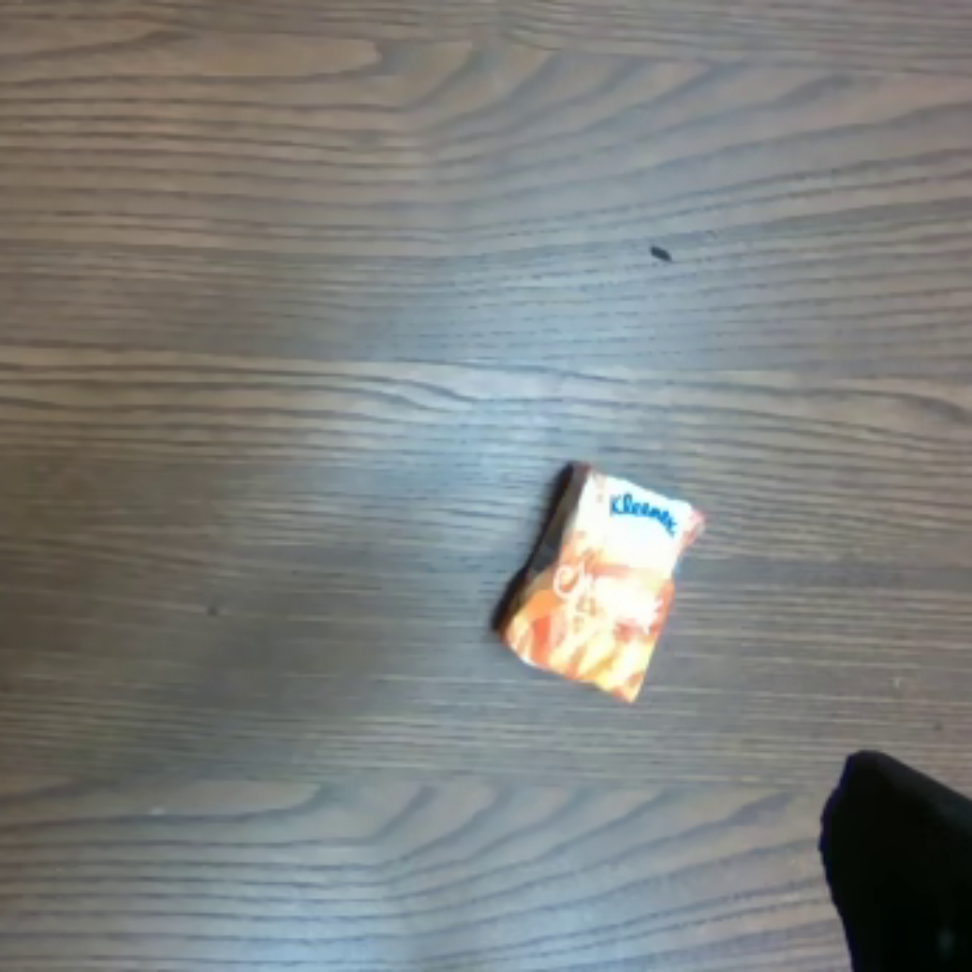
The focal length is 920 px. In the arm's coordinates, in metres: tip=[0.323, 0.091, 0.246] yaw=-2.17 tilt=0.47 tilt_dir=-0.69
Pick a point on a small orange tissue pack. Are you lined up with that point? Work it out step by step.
Small orange tissue pack: pixel (591, 596)
Spot straight below the gripper: (350, 563)
Gap right in the picture: about 0.086 m
Gap up in the picture: about -0.008 m
Picture right, in the arm's axes = (cos(yaw), sin(yaw)) = (cos(-2.17), sin(-2.17)) = (-0.564, -0.826)
Picture up, in the arm's axes = (-sin(yaw), cos(yaw)) = (0.826, -0.564)
Move = gap right * picture right + gap up * picture up = 0.086 * (-0.564, -0.826) + (-0.008) * (0.826, -0.564) = (-0.055, -0.067) m
Goal = tip + move = (0.323, 0.091) + (-0.055, -0.067) = (0.268, 0.024) m
Distance to move = sqrt((-0.055)^2 + (-0.067)^2) = 0.087 m
Lined up (within 0.02 m)? 0.087 >= 0.02, so no
